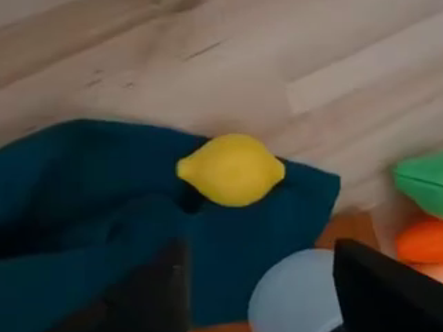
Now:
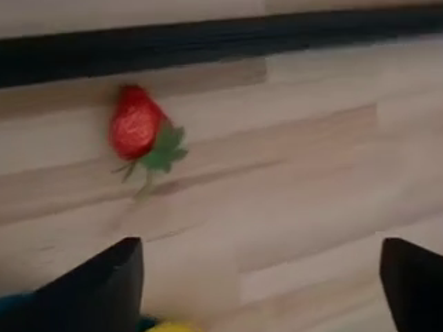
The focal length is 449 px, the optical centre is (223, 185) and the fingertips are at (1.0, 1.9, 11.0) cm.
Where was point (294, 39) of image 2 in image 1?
out of view
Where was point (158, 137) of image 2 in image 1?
out of view
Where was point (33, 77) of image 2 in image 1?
out of view
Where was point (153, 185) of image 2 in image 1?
[174, 0]
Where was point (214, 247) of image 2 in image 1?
[250, 58]
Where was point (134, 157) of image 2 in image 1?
out of view
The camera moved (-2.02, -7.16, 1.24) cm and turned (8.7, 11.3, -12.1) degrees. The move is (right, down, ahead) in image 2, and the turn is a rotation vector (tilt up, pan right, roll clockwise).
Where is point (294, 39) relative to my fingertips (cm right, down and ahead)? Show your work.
Match in image 1: out of view, so can't triangulate
Estimated depth ≈ 23.1 cm
Right of the camera = (x - centre x) * depth / focal length = (294 - 223) * 23.1 / 449 = 3.7 cm
Down from the camera = (y - centre y) * depth / focal length = (39 - 185) * 23.1 / 449 = -7.5 cm
From the fingertips = (right, down, depth) - fingertips = (3.7, -7.5, 23.1) - (1.0, 1.9, 11.0) = (2.7, -9.4, 12.1) cm
Between the fingers? no
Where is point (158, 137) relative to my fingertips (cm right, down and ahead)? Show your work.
Match in image 1: out of view, so can't triangulate
Estimated depth ≈ 20.6 cm
Right of the camera = (x - centre x) * depth / focal length = (158 - 223) * 20.6 / 449 = -3.0 cm
Down from the camera = (y - centre y) * depth / focal length = (137 - 185) * 20.6 / 449 = -2.2 cm
From the fingertips = (right, down, depth) - fingertips = (-3.0, -2.2, 20.6) - (1.0, 1.9, 11.0) = (-4.0, -4.1, 9.6) cm
Between the fingers? no
